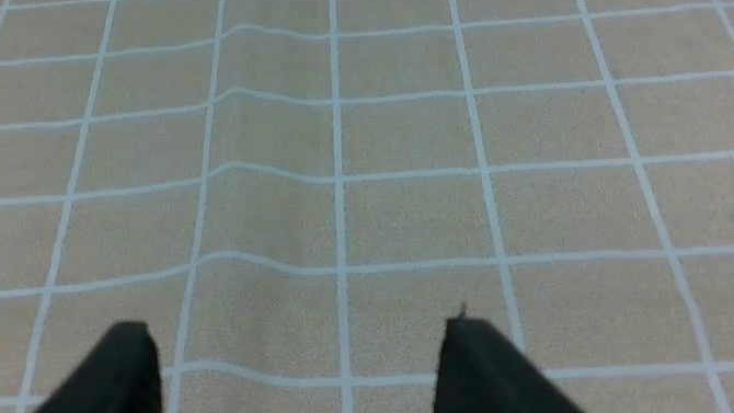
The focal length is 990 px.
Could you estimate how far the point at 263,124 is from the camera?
349 millimetres

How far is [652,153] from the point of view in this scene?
33.1 centimetres

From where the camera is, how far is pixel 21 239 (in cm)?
31.8

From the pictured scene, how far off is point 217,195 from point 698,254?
14.9 cm

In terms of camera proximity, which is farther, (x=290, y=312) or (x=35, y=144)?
(x=35, y=144)

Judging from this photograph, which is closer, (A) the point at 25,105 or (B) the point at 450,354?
(B) the point at 450,354

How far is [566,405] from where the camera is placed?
0.321 ft

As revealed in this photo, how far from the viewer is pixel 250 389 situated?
0.28 meters

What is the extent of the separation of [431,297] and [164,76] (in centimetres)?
14.4

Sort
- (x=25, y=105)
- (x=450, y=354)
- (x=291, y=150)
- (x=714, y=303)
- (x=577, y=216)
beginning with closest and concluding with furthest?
1. (x=450, y=354)
2. (x=714, y=303)
3. (x=577, y=216)
4. (x=291, y=150)
5. (x=25, y=105)

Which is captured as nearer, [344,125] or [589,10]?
[344,125]

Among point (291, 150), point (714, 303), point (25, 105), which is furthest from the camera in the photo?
point (25, 105)

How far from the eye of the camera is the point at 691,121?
0.34 meters

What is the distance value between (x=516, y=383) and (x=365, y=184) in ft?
0.75

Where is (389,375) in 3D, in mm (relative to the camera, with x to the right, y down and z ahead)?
(6, 46, 278)

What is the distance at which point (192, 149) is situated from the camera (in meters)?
0.34

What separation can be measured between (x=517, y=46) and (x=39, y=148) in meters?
0.18

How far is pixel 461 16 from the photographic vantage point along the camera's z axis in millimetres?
388

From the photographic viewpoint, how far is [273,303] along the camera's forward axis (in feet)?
0.97

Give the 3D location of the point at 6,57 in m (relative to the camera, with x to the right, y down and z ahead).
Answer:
(-0.145, -0.060, 0.385)

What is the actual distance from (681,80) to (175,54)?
0.611 ft

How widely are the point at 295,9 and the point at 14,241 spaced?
0.490 feet

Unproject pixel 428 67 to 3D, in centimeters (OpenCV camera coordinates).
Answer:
(2.3, -5.2, 36.8)
